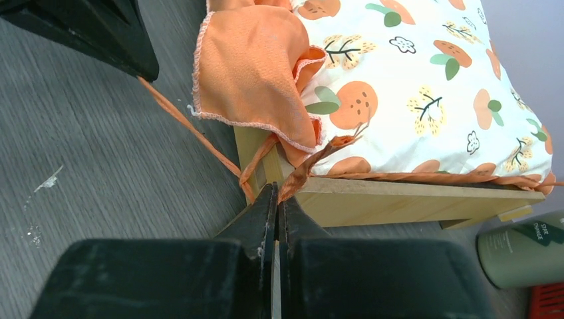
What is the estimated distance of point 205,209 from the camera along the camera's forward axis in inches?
9.46

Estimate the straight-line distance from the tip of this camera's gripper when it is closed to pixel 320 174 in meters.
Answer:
0.037

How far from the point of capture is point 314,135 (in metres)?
0.149

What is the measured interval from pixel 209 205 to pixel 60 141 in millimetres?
119

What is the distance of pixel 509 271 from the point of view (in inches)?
14.73

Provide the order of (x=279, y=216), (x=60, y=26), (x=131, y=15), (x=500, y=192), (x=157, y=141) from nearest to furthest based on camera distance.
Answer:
(x=279, y=216) → (x=60, y=26) → (x=131, y=15) → (x=157, y=141) → (x=500, y=192)

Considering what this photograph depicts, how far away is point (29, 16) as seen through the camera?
0.147 meters

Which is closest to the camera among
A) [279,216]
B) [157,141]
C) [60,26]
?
[279,216]

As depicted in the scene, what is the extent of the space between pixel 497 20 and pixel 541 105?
6.16 inches

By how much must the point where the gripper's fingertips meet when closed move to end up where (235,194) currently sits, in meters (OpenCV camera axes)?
(-0.041, 0.014, 0.111)

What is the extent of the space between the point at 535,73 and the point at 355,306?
0.605 m

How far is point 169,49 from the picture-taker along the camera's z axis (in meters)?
0.305

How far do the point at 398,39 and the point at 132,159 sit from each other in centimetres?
22.9

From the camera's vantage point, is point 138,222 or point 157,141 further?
point 157,141

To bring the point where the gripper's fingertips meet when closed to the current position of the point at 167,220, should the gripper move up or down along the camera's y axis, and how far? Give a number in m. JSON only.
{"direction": "down", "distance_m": 0.029}

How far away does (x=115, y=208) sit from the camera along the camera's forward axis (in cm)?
20.6

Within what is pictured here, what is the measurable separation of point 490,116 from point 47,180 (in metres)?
0.345

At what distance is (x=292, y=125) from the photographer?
0.470 feet

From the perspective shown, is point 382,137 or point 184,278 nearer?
point 184,278

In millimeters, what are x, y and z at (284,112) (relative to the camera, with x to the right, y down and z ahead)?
(1, -23, 140)

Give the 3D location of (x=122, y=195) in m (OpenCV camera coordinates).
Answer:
(-0.120, 0.026, 0.213)

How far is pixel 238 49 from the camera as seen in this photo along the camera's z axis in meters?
0.134

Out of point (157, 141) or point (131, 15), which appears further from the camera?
point (157, 141)

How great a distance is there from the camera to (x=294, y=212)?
105 mm

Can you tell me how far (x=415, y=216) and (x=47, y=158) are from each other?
0.313 metres

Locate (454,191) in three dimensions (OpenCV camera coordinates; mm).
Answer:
(144, 26, 240)

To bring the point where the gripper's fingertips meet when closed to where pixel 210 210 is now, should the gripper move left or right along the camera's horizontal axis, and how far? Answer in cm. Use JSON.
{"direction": "left", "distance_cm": 5.9}
